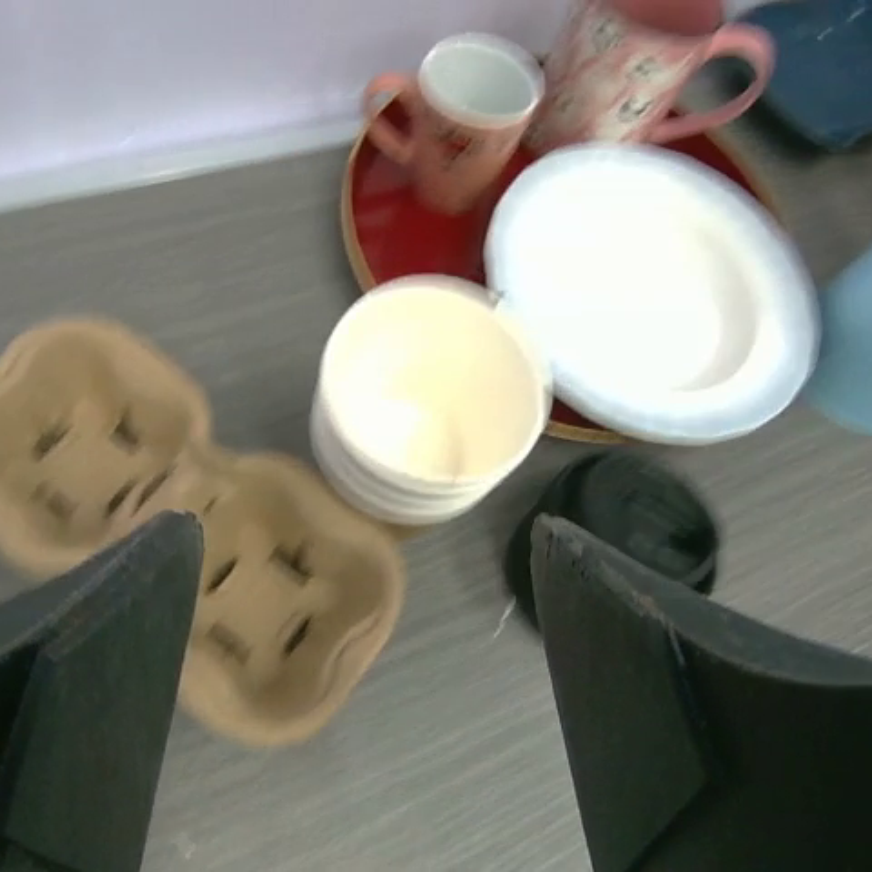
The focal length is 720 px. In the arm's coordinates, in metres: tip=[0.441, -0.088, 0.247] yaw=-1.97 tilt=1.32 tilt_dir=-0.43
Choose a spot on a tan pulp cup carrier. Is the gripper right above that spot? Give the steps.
Tan pulp cup carrier: pixel (77, 436)
Spot straight below the gripper: (316, 650)
Offset right in the picture ≈ -0.117 m
Offset up in the picture ≈ 0.099 m
Picture right, in the arm's axes = (cos(yaw), sin(yaw)) = (cos(-1.97), sin(-1.97)) = (-0.389, -0.921)
Picture up, in the arm's axes = (-sin(yaw), cos(yaw)) = (0.921, -0.389)
Move = offset right × picture right + offset up × picture up = -0.117 × (-0.389, -0.921) + 0.099 × (0.921, -0.389) = (0.137, 0.069) m
New position = tip + move = (0.441, -0.088) + (0.137, 0.069) = (0.578, -0.019) m
Length of the move = √(0.137² + 0.069²) = 0.153 m
Lined up (within 0.02 m)? 0.153 ≥ 0.02, so no
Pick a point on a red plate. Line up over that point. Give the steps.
Red plate: pixel (396, 237)
Spot straight below the gripper: (316, 650)
Offset right in the picture ≈ 0.046 m
Offset up in the picture ≈ 0.265 m
Picture right, in the arm's axes = (cos(yaw), sin(yaw)) = (cos(-1.97), sin(-1.97)) = (-0.389, -0.921)
Picture up, in the arm's axes = (-sin(yaw), cos(yaw)) = (0.921, -0.389)
Move = offset right × picture right + offset up × picture up = 0.046 × (-0.389, -0.921) + 0.265 × (0.921, -0.389) = (0.226, -0.145) m
New position = tip + move = (0.441, -0.088) + (0.226, -0.145) = (0.667, -0.233) m
Length of the move = √(0.226² + (-0.145)²) = 0.269 m
Lined up to begin with (within 0.02 m)? 0.269 ≥ 0.02, so no
